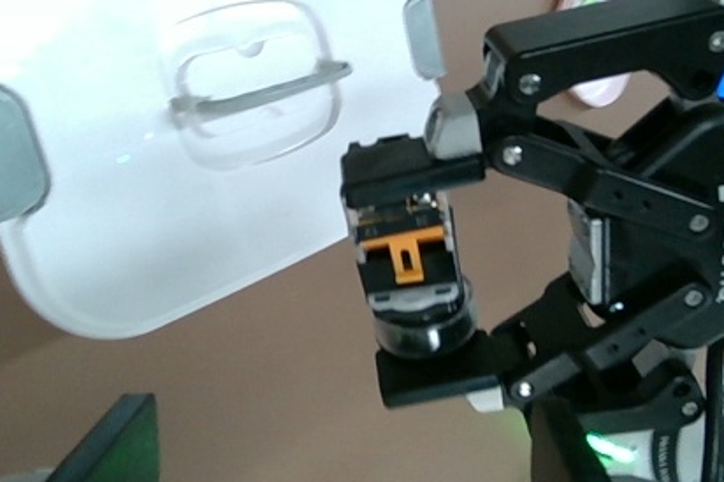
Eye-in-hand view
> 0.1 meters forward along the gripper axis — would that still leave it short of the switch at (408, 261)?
no
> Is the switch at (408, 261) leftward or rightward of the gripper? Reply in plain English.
With respect to the fingers, the switch at (408, 261) is located on the right.
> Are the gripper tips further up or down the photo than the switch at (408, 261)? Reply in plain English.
The gripper tips are further down in the photo.
